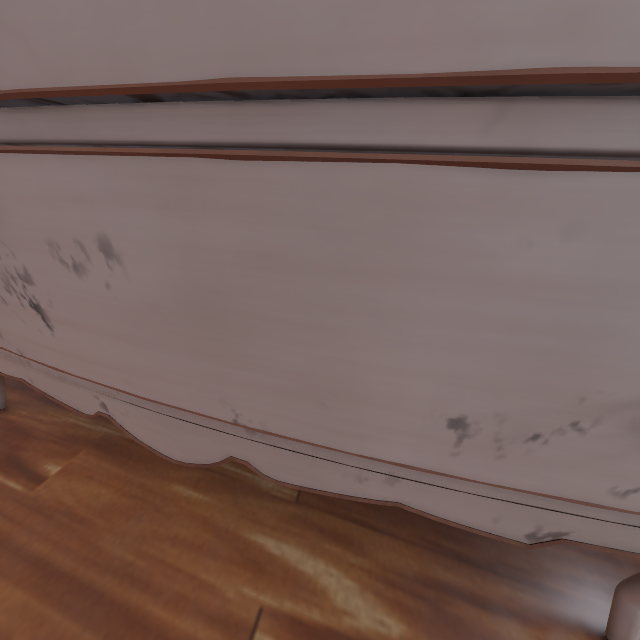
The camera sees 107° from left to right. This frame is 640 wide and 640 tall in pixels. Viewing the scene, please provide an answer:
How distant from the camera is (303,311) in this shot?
0.523ft

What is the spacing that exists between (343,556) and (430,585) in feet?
0.414

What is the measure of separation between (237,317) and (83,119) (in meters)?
0.147

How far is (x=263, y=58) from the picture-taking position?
0.106 meters

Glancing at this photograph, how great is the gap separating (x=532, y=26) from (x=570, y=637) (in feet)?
2.008

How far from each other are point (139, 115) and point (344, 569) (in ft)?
1.798

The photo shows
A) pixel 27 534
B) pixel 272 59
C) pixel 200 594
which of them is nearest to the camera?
pixel 272 59

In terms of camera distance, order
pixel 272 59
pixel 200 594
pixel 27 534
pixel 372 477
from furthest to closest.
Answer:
1. pixel 27 534
2. pixel 200 594
3. pixel 372 477
4. pixel 272 59

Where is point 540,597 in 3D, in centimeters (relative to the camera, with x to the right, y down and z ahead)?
(31.2, 39.3, 33.5)

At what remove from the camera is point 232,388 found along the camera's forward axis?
0.212m

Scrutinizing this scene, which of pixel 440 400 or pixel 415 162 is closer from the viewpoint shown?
pixel 415 162

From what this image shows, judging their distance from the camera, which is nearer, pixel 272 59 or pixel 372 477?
pixel 272 59

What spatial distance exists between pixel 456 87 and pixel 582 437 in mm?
223

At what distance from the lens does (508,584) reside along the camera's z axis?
34.5cm

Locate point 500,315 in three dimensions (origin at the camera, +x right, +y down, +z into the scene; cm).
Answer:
(10.2, -0.3, 13.4)

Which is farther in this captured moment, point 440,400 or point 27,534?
point 27,534

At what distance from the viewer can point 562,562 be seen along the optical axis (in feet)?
1.210

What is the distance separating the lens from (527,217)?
11.1 centimetres

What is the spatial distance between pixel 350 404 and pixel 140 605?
421mm

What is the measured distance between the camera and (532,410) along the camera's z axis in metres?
0.157

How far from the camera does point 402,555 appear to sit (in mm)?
367

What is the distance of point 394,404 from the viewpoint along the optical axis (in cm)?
17.8

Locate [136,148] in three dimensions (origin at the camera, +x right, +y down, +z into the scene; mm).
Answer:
(-107, -100, 138)
